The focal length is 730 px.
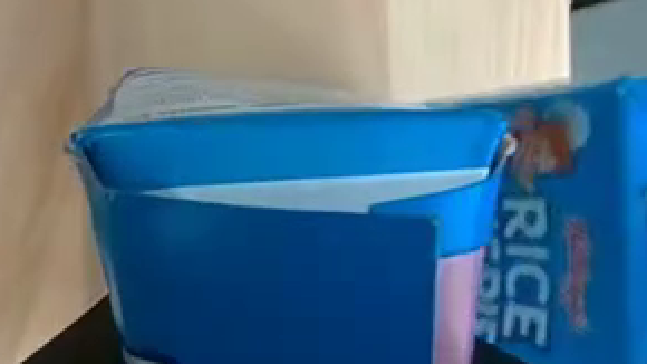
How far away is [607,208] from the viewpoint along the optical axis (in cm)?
14.2

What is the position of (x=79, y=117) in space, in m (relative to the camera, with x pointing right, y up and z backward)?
(-0.121, 0.032, -0.345)

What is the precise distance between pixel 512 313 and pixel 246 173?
4.22 inches

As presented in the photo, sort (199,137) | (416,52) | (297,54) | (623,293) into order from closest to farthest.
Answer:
(199,137) < (623,293) < (297,54) < (416,52)

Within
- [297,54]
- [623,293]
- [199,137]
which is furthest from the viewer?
[297,54]

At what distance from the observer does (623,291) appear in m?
0.140

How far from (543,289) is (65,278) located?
0.254 meters

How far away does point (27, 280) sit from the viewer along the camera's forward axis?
1.086ft

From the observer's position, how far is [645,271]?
0.456 feet

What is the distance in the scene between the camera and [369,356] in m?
0.066

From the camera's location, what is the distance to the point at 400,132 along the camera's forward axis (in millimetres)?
66

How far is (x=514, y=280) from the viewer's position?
0.516 feet

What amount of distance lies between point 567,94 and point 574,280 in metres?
0.035

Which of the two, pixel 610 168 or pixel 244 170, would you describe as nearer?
pixel 244 170

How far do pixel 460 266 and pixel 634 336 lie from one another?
8.6 cm

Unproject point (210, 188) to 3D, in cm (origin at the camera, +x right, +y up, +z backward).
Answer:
(-1.0, -0.1, -6.3)

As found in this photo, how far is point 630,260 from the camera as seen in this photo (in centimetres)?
13.9

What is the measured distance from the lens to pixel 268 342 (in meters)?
0.065

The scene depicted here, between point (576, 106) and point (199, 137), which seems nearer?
point (199, 137)

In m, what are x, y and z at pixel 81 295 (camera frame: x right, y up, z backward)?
(-0.119, -0.056, -0.344)

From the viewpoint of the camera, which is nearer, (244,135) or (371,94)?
(244,135)
